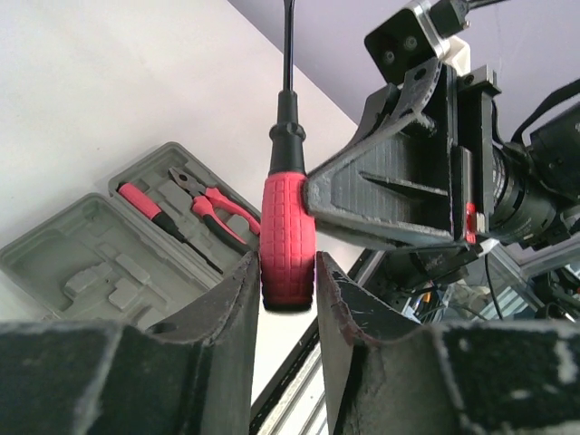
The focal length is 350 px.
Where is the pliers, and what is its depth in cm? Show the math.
Pixel: (208, 198)
Opposite edges: (201, 218), (223, 195)
Span in the image = √((223 - 201)² + (218 - 195)²) = 32 px
True span ≈ 4.3 cm
Depth = focal length × true span / span in the image = 350 × 4.3 / 32 = 47.0 cm
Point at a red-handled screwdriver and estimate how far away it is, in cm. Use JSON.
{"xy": [288, 231], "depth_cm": 13.5}
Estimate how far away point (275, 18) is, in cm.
77.1
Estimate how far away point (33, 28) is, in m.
0.50
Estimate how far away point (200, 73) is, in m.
0.61
